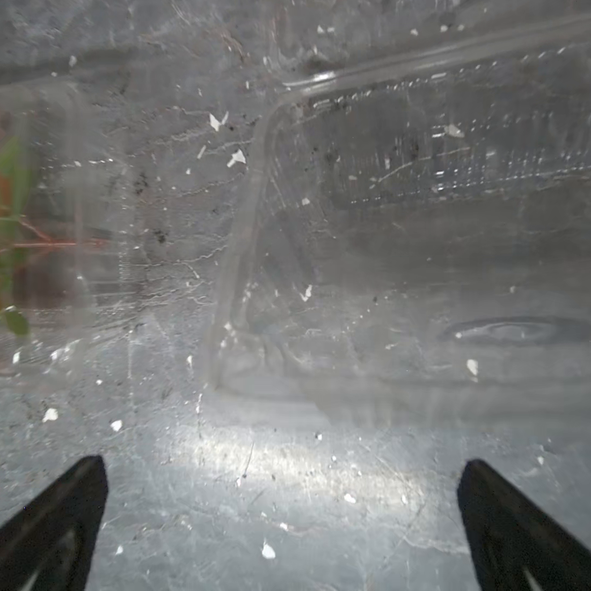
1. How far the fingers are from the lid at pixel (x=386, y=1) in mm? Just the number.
198
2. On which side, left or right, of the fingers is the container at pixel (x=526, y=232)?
right
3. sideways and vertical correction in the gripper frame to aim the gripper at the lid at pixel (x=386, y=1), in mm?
47 right and 119 up
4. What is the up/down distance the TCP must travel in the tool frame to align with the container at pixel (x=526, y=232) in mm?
30 up
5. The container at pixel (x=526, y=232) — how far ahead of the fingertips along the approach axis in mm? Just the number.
91
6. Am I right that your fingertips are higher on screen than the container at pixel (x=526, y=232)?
no
